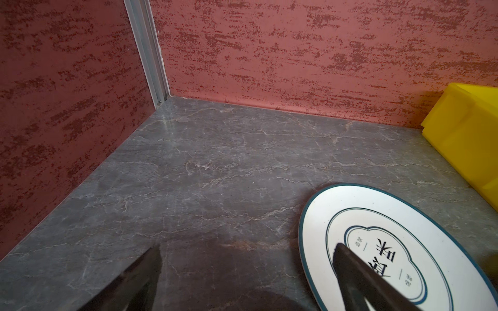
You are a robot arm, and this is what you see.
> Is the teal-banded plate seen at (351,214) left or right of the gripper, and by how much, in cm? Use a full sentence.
The lateral move that lines the hand up with the teal-banded plate seen at (351,214) is 13.7 cm right.
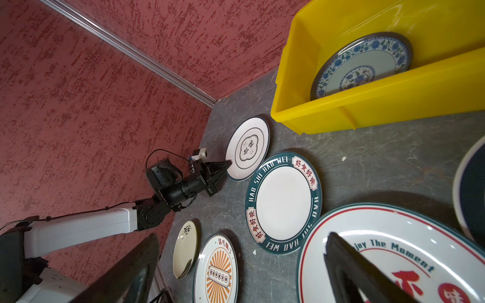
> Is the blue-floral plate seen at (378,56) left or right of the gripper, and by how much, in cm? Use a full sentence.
The lateral move that lines the hand up with the blue-floral plate seen at (378,56) is 22.8 cm right.
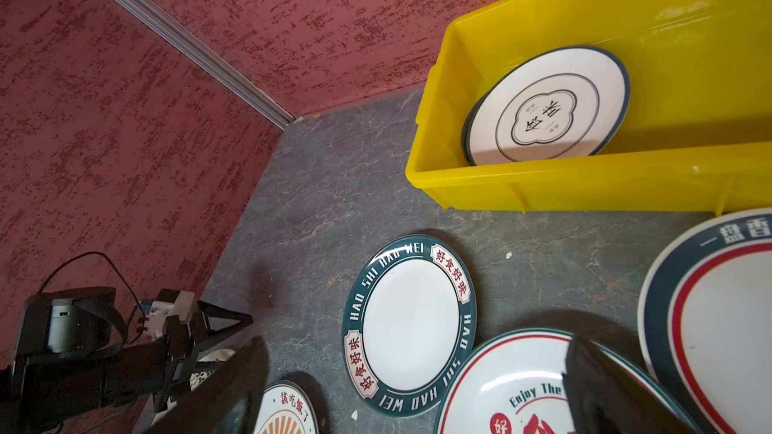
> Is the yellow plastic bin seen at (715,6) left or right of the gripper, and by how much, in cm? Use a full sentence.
The lateral move that lines the hand up with the yellow plastic bin seen at (715,6) is 31.5 cm right.
